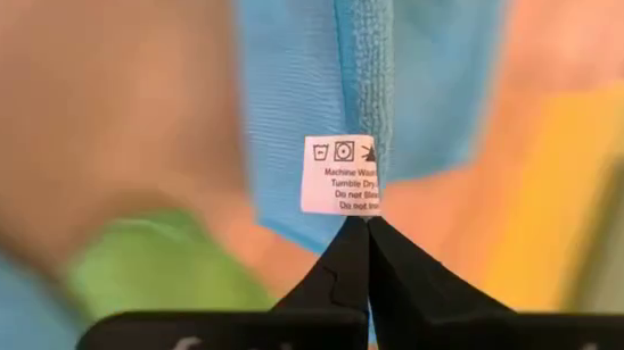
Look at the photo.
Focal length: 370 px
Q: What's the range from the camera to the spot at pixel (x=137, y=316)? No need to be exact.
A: About 3 centimeters
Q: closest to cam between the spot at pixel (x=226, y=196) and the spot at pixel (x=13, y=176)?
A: The spot at pixel (x=13, y=176)
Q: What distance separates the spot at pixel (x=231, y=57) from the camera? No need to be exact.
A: About 19 centimeters
